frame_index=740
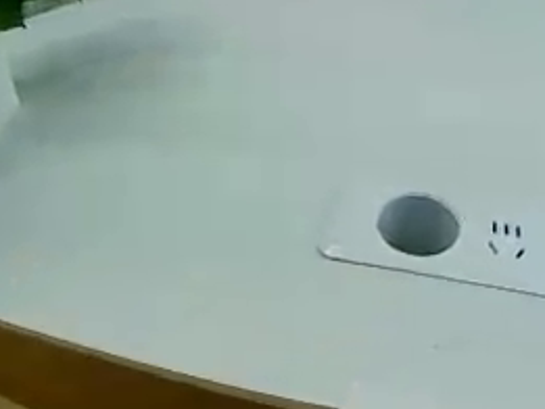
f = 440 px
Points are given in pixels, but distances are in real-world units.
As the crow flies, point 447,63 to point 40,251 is 0.335 m.
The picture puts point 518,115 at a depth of 0.273 m.
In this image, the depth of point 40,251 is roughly 0.251 m.
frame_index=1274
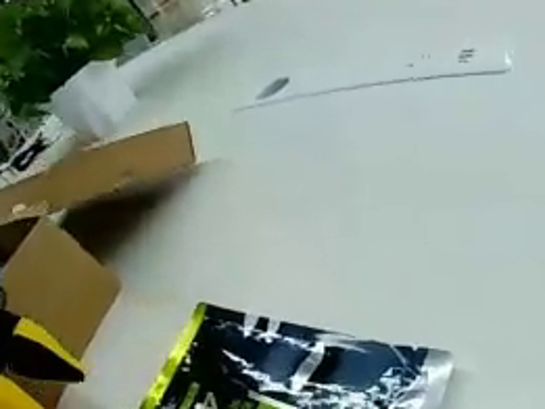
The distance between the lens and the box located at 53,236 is 0.299 m.
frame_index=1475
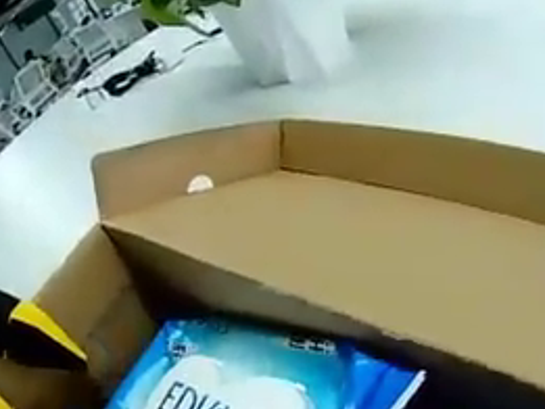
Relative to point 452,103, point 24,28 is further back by 4.661 m.
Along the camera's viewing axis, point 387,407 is 0.108 m out.
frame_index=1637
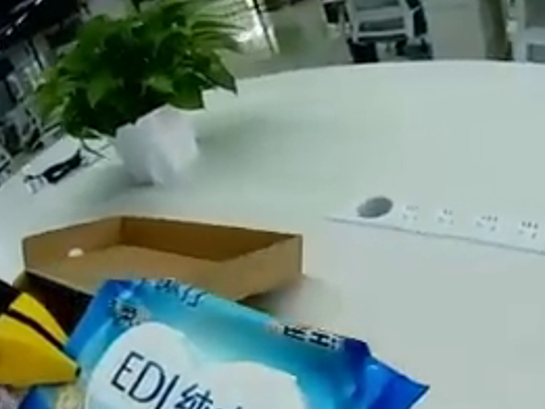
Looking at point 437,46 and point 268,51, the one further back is point 268,51.
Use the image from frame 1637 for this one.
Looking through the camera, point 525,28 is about 1.628 m away.
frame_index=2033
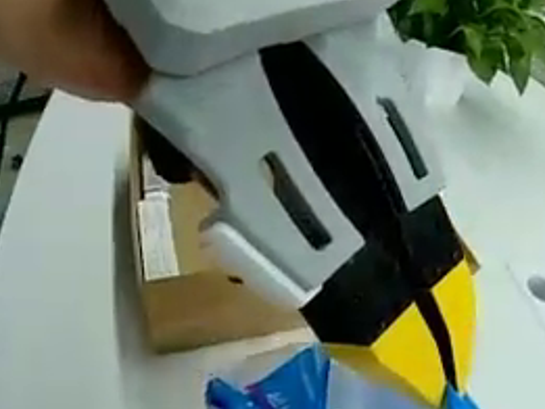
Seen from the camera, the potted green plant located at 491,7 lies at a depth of 0.584 m.
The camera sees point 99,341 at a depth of 0.351 m.
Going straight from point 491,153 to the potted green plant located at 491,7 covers 0.248 m.
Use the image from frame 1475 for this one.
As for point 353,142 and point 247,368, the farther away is point 353,142.
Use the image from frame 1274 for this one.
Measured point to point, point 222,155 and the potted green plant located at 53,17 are 0.501 m apart.
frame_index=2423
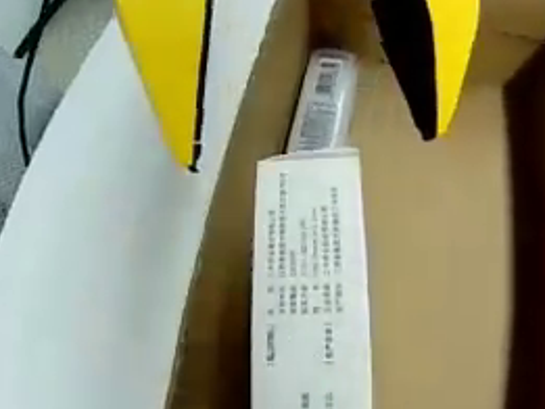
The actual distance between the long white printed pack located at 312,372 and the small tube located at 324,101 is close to 0.163 m.
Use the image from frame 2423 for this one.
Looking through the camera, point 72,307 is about 0.223 m away.
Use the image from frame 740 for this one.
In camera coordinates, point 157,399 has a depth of 0.121 m.
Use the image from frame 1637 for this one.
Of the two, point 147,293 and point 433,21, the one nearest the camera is point 147,293.
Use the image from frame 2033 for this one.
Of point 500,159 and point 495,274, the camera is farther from point 500,159.
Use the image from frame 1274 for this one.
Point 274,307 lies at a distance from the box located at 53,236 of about 0.179 m.
